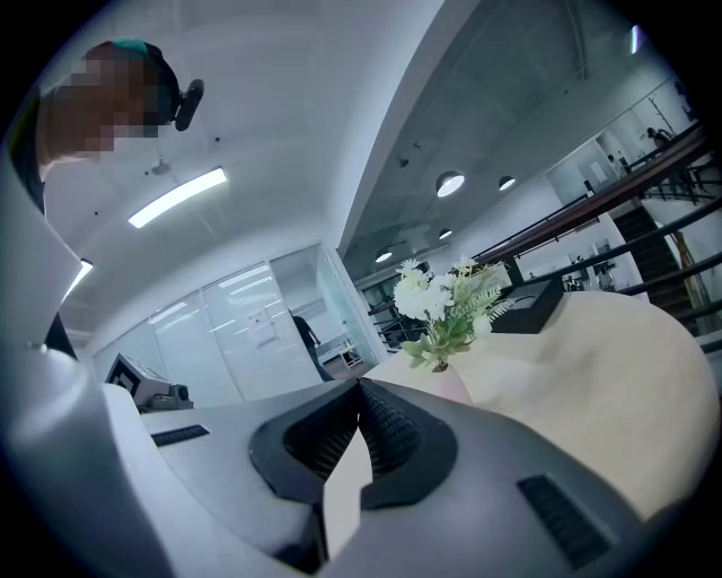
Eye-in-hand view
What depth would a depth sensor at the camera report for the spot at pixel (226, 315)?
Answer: Approx. 6.7 feet
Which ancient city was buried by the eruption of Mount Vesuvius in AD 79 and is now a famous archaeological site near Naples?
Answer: The city was Pompeii.
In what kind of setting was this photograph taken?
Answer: It was taken in an office-like interior with white walls and glass partitions.
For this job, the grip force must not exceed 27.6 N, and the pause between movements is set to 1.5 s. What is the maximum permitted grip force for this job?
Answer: 27.6 N
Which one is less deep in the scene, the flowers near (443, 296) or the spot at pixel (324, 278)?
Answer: The flowers near (443, 296)
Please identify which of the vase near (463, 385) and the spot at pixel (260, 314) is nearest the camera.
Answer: The vase near (463, 385)
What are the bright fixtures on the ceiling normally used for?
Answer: Lighting the room
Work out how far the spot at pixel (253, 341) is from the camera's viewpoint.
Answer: Approx. 6.8 feet
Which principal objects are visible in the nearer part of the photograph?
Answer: A gripper, a bunch of white flowers with green leaves, a black box-like object and a pale tabletop are visible.
